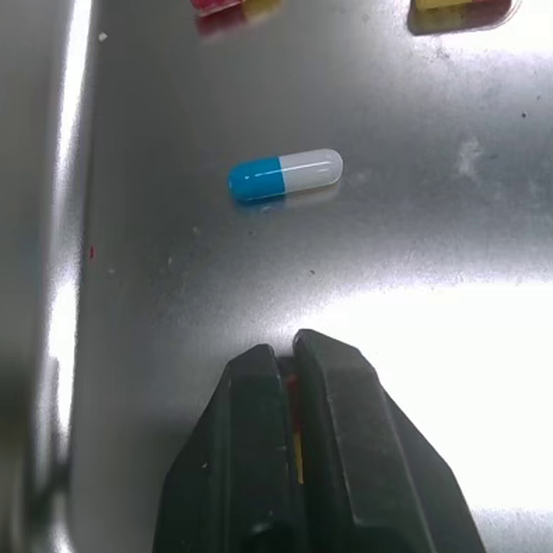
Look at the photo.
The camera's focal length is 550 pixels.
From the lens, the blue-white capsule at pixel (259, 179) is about 11 cm away.
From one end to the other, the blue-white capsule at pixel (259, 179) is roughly 2 cm.
